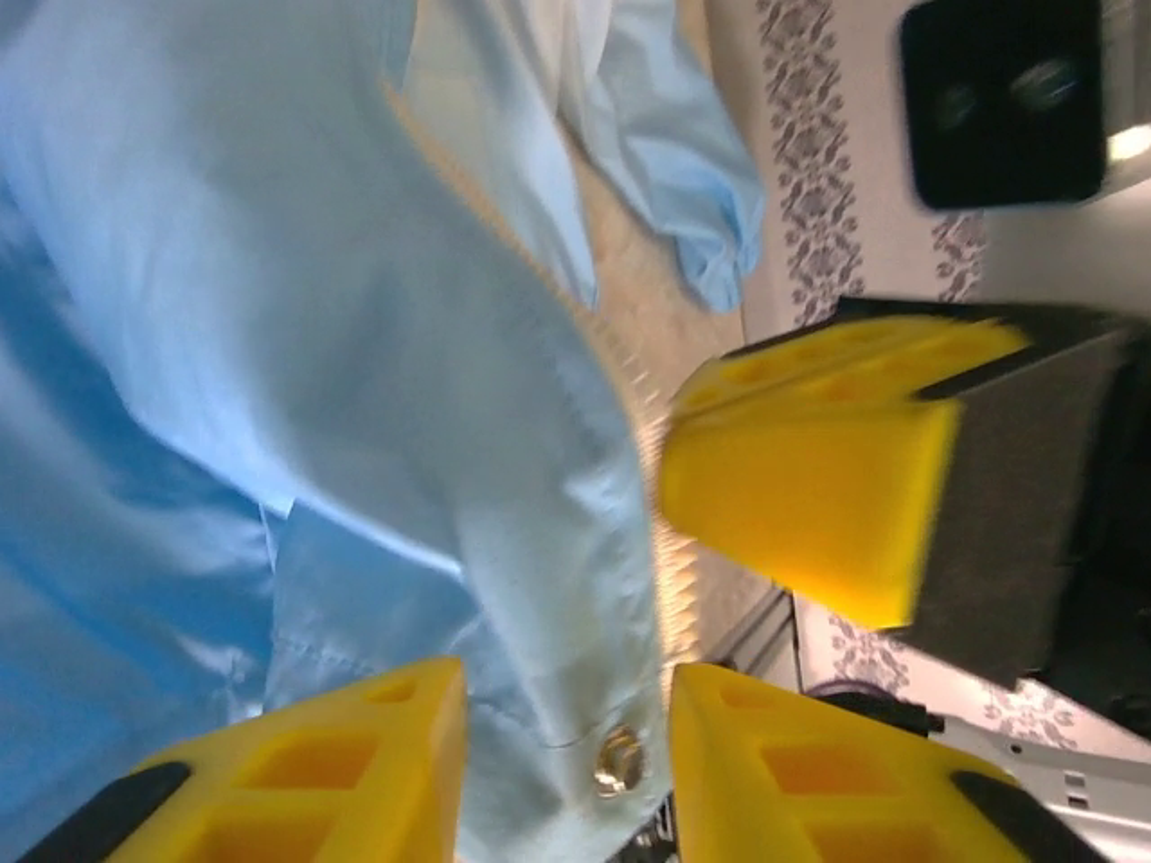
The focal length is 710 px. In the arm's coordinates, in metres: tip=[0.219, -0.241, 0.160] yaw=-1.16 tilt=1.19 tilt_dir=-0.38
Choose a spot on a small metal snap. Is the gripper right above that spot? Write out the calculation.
Small metal snap: pixel (617, 759)
Where the gripper would land: (49, 660)
Gap right in the picture: about 0.015 m
Gap up in the picture: about -0.010 m
Picture right, in the arm's axes = (cos(yaw), sin(yaw)) = (cos(-1.16), sin(-1.16)) = (0.399, -0.917)
Picture up, in the arm's axes = (-sin(yaw), cos(yaw)) = (0.917, 0.399)
Move = gap right * picture right + gap up * picture up = 0.015 * (0.399, -0.917) + (-0.010) * (0.917, 0.399) = (-0.003, -0.018) m
New position = tip + move = (0.219, -0.241) + (-0.003, -0.018) = (0.216, -0.259) m
Length of the move = sqrt((-0.003)^2 + (-0.018)^2) = 0.018 m
Lined up (within 0.02 m)? 0.018 < 0.02, so yes
